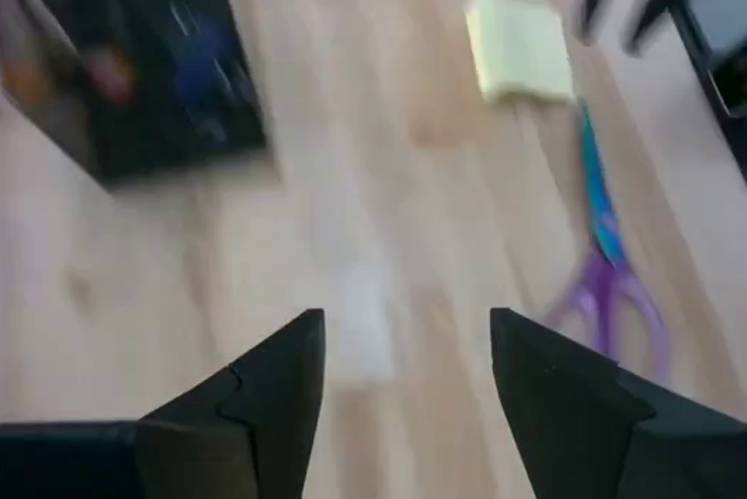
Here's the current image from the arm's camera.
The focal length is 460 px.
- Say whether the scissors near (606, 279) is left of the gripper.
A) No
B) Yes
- A
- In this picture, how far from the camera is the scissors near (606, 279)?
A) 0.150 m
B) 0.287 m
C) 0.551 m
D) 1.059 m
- B
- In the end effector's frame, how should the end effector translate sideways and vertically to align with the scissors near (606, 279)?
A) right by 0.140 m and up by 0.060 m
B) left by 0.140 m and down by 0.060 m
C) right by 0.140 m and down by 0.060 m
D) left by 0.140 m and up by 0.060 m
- C
